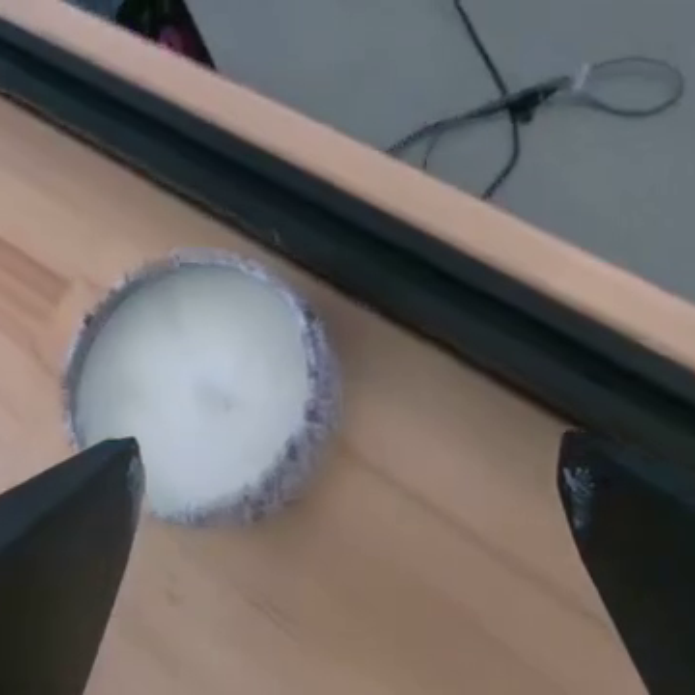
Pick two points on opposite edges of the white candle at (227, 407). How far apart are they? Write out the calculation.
Actual span ≈ 6.1 cm
Endpoints: (108, 298), (304, 478)
Span in pixels = √((304 − 108)² + (478 − 298)²) = 266 px
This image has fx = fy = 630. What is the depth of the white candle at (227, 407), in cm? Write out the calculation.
Distance = focal length × actual span / span in pixels = 630 × 6.1 / 266 = 14.4 cm
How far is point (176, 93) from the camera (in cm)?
19.4
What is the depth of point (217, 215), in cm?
18.7
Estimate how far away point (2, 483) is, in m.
0.179
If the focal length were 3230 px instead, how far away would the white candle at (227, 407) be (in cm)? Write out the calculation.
Distance = focal length × actual span / span in pixels = 3230 × 6.1 / 266 = 74.1 cm
